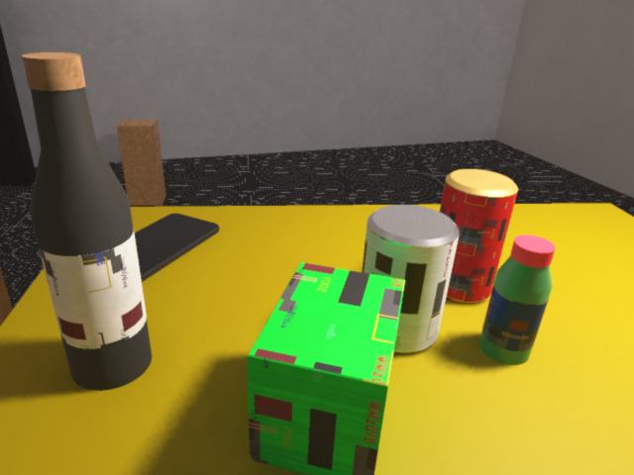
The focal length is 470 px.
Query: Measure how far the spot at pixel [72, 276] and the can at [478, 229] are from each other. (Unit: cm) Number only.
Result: 33.3
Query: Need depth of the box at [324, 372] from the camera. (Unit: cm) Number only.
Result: 25.5
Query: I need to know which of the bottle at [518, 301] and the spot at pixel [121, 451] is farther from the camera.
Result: bottle at [518, 301]
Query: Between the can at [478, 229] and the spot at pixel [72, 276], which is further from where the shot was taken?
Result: can at [478, 229]
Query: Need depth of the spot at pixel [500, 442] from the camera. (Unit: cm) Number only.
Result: 32.6
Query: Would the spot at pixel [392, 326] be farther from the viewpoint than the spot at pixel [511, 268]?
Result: No.
